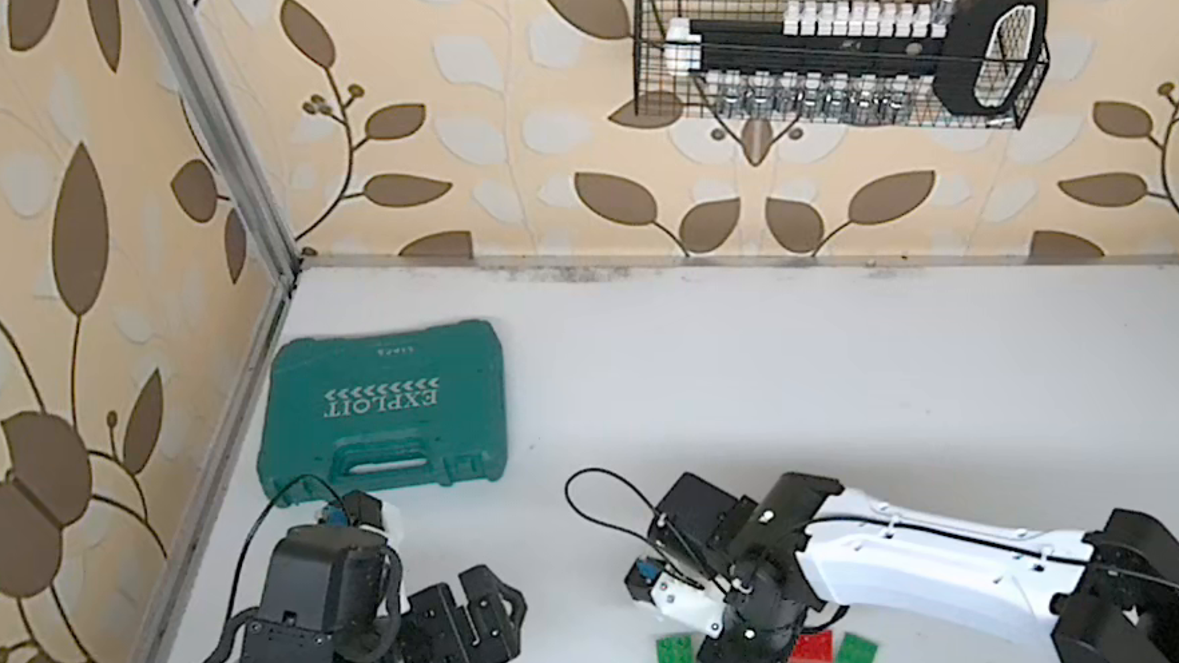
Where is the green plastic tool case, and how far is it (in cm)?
(427, 407), 103.2 cm
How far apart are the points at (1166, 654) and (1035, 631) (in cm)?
7.3
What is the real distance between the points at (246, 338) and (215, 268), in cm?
10.5
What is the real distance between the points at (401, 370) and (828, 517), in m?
0.602
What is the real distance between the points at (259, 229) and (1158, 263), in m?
1.113
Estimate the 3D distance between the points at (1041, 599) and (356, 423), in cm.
74.2
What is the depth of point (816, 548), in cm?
62.3
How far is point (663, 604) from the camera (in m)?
0.817
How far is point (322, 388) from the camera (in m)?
1.048
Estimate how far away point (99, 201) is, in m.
0.912
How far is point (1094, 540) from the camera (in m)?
0.528
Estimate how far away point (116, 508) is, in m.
0.934
